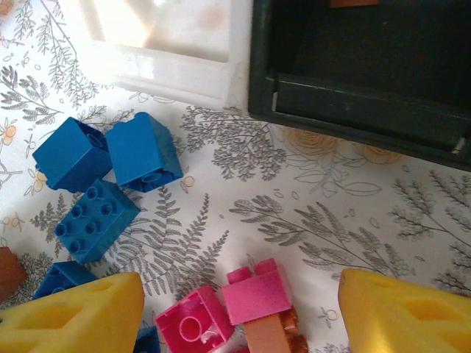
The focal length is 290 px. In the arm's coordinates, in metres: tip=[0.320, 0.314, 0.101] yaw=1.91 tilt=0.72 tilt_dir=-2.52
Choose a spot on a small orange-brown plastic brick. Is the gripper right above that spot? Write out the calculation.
Small orange-brown plastic brick: pixel (274, 334)
Where the gripper would land: (266, 272)
Offset right in the image ≈ 0.003 m
Offset up in the image ≈ -0.029 m
Image right, in the arm's axes = (cos(yaw), sin(yaw)) = (cos(1.91), sin(1.91)) = (-0.333, 0.943)
Image up, in the arm's axes = (-sin(yaw), cos(yaw)) = (-0.943, -0.333)
Move = offset right × image right + offset up × image up = 0.003 × (-0.333, 0.943) + (-0.029) × (-0.943, -0.333) = (0.026, 0.012) m
Goal = tip + move = (0.320, 0.314) + (0.026, 0.012) = (0.346, 0.326) m
Length of the move = √(0.026² + 0.012²) = 0.029 m
Lined up (within 0.02 m)? 0.029 ≥ 0.02, so no
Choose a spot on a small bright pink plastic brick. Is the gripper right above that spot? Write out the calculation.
Small bright pink plastic brick: pixel (195, 326)
Where the gripper would land: (266, 272)
Offset right in the image ≈ -0.043 m
Offset up in the image ≈ -0.031 m
Image right, in the arm's axes = (cos(yaw), sin(yaw)) = (cos(1.91), sin(1.91)) = (-0.333, 0.943)
Image up, in the arm's axes = (-sin(yaw), cos(yaw)) = (-0.943, -0.333)
Move = offset right × image right + offset up × image up = -0.043 × (-0.333, 0.943) + (-0.031) × (-0.943, -0.333) = (0.044, -0.030) m
Goal = tip + move = (0.320, 0.314) + (0.044, -0.030) = (0.364, 0.284) m
Length of the move = √(0.044² + (-0.030)²) = 0.053 m
Lined up (within 0.02 m)? 0.053 ≥ 0.02, so no
